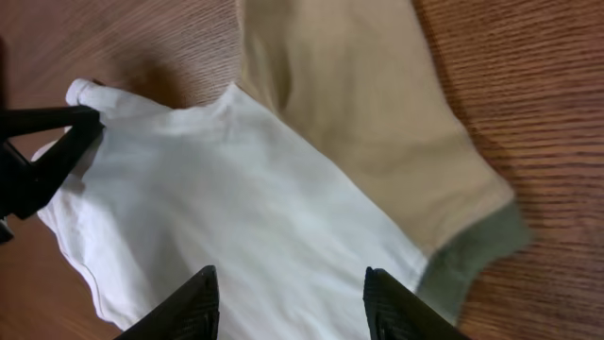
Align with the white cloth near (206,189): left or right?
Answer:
That's left.
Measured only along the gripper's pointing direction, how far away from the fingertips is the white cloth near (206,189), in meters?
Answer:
Around 0.102 m forward.
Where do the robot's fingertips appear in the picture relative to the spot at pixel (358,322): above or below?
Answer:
In the picture, the robot's fingertips are above the spot at pixel (358,322).
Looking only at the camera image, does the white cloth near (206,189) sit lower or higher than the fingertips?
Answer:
The white cloth near (206,189) is higher in the camera image.
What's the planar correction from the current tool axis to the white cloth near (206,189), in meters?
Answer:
You'd move 0.060 m left and 0.023 m down.
